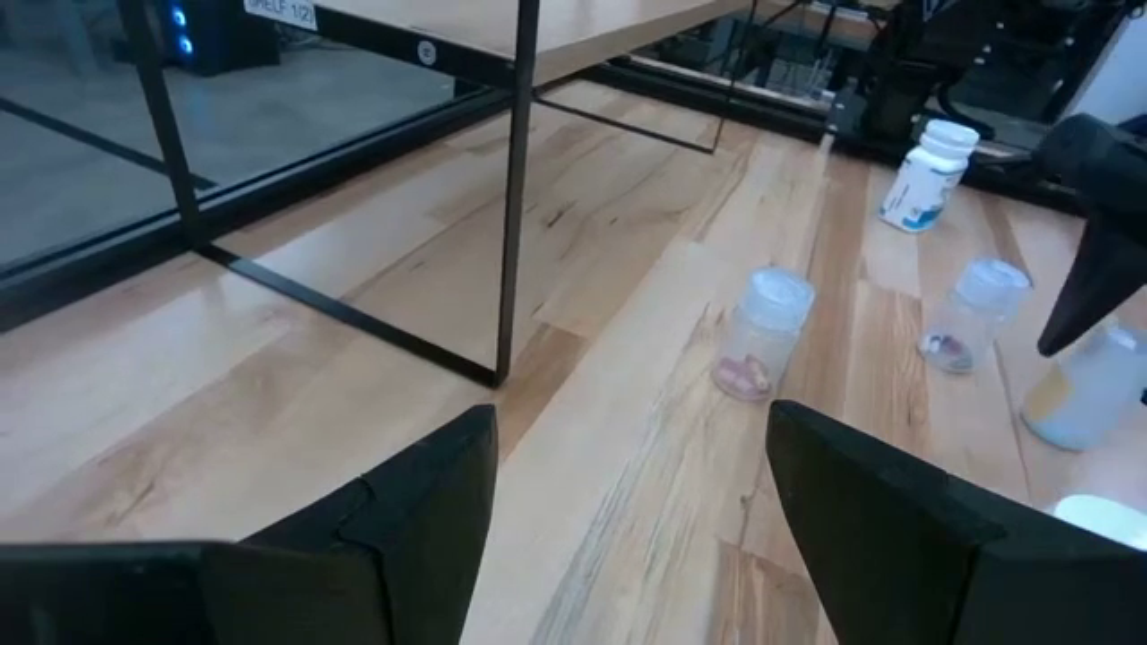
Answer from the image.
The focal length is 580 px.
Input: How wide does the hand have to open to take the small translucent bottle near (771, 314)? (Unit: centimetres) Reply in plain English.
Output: The real width of the small translucent bottle near (771, 314) is roughly 3 centimetres.
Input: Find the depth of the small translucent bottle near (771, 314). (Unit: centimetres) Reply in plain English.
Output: From the viewpoint of this photo, the small translucent bottle near (771, 314) is 27 centimetres away.
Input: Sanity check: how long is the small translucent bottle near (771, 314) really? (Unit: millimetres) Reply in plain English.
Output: In the real world, the longest dimension of the small translucent bottle near (771, 314) is about 67 millimetres.
